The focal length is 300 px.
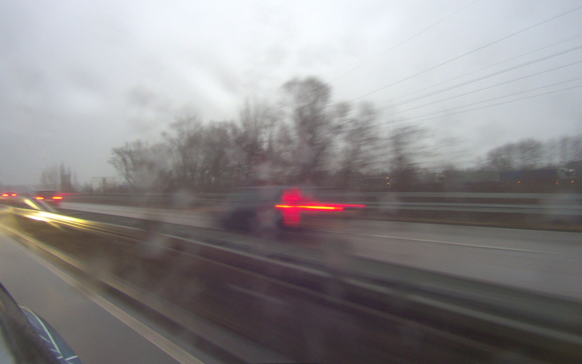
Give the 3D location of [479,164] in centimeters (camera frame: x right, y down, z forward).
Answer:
(964, -80, 1509)

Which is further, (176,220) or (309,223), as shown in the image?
(176,220)

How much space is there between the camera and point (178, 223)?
13175mm

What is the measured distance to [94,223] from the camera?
26.4ft

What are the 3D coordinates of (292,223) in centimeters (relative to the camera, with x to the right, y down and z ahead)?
(15, 102, 748)

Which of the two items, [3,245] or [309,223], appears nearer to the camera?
[309,223]

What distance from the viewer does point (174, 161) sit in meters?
40.9

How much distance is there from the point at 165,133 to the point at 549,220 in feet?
167

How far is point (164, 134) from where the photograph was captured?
51.2 metres

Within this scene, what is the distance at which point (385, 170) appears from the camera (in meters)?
17.9

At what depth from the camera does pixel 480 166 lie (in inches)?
599

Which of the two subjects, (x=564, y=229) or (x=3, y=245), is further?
(x=564, y=229)

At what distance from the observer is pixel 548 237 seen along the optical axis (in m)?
10.2

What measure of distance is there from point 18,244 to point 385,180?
644 inches

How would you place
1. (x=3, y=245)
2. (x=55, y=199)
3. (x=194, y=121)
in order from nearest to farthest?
1. (x=3, y=245)
2. (x=55, y=199)
3. (x=194, y=121)

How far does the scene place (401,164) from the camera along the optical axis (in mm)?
18166

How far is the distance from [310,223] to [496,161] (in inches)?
490

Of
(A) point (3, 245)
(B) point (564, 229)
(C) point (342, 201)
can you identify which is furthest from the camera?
(B) point (564, 229)

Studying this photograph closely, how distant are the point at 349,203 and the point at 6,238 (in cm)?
1057

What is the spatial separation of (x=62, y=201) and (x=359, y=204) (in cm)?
2575

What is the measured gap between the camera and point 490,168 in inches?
585

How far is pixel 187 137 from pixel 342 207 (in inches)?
1975

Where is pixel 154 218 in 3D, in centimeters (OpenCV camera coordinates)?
(-697, 193, 1594)
